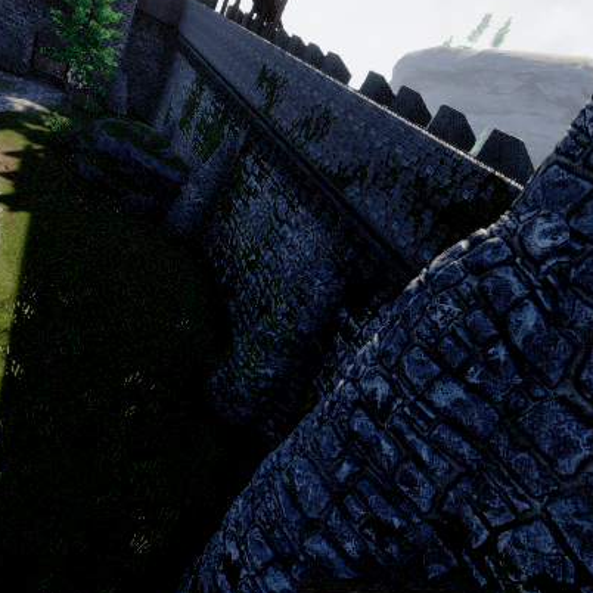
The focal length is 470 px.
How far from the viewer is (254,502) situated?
7853 millimetres

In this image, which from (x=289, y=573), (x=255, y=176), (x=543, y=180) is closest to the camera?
(x=543, y=180)

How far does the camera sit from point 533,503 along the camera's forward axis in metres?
5.14

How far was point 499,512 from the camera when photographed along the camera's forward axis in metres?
5.42

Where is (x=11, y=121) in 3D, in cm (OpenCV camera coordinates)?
(-1680, -1016, 2777)

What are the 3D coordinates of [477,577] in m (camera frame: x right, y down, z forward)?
(2.12, 3.33, 5.44)

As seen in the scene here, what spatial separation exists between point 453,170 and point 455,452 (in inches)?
278

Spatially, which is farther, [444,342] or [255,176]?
[255,176]

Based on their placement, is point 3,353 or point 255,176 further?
point 255,176

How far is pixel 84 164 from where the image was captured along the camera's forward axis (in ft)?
85.9

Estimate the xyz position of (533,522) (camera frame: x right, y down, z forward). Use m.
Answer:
(2.56, 2.48, 5.09)

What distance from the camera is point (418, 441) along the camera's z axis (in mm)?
6078

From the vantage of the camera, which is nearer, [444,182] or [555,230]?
[555,230]

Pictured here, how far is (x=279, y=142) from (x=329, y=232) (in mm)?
5742

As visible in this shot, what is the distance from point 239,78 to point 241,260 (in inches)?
397

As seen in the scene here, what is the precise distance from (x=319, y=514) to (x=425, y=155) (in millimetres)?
8654

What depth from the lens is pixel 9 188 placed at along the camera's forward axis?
21.5m

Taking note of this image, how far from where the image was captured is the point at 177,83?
3919 centimetres

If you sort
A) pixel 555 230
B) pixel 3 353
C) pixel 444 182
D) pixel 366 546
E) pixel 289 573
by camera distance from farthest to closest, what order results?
pixel 3 353 > pixel 444 182 > pixel 289 573 > pixel 366 546 > pixel 555 230

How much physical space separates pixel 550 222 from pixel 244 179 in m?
18.5

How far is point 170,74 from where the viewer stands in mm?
42423

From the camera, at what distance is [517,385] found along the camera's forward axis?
18.4 feet

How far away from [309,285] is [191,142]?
2167 centimetres
